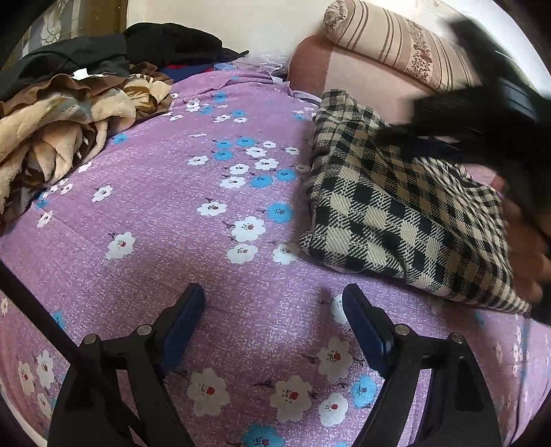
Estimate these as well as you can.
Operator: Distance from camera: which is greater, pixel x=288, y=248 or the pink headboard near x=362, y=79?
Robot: That would be the pink headboard near x=362, y=79.
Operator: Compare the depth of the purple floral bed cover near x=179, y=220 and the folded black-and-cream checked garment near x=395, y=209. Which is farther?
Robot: Looks like the purple floral bed cover.
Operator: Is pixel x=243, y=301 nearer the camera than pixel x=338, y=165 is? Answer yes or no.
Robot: Yes.
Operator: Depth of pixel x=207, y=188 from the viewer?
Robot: The depth is 0.182 meters.
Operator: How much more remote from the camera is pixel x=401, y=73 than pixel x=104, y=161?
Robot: by 0.160 meters
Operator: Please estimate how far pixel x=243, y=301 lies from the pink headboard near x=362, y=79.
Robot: Looks like 0.547 meters.
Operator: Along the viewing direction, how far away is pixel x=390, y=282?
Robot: It's about 0.146 meters away.
